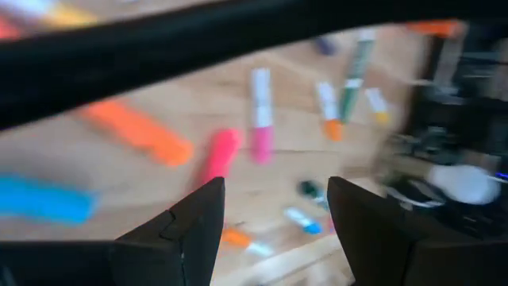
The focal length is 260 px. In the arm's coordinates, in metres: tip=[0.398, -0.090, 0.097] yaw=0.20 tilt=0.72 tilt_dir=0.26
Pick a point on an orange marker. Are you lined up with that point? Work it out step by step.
Orange marker: pixel (140, 133)
Spot straight below the gripper: (180, 142)
Offset right in the picture ~ -0.026 m
Offset up in the picture ~ 0.012 m
Picture right, in the arm's axes = (cos(yaw), sin(yaw)) = (cos(0.20), sin(0.20)) = (0.980, 0.199)
Picture up, in the arm's axes = (-sin(yaw), cos(yaw)) = (-0.199, 0.980)
Move = offset right * picture right + offset up * picture up = -0.026 * (0.980, 0.199) + 0.012 * (-0.199, 0.980) = (-0.028, 0.007) m
New position = tip + move = (0.398, -0.090) + (-0.028, 0.007) = (0.370, -0.083) m
Length of the move = sqrt((-0.028)**2 + 0.007**2) = 0.029 m
Lined up (within 0.02 m)? 0.029 >= 0.02, so no
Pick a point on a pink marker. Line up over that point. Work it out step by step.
Pink marker: pixel (260, 119)
Spot straight below the gripper: (180, 142)
Offset right in the picture ~ 0.079 m
Offset up in the picture ~ 0.004 m
Picture right, in the arm's axes = (cos(yaw), sin(yaw)) = (cos(0.20), sin(0.20)) = (0.980, 0.199)
Picture up, in the arm's axes = (-sin(yaw), cos(yaw)) = (-0.199, 0.980)
Move = offset right * picture right + offset up * picture up = 0.079 * (0.980, 0.199) + 0.004 * (-0.199, 0.980) = (0.077, 0.020) m
New position = tip + move = (0.398, -0.090) + (0.077, 0.020) = (0.475, -0.070) m
Length of the move = sqrt(0.077**2 + 0.020**2) = 0.080 m
Lined up to begin with (within 0.02 m)? 0.080 >= 0.02, so no
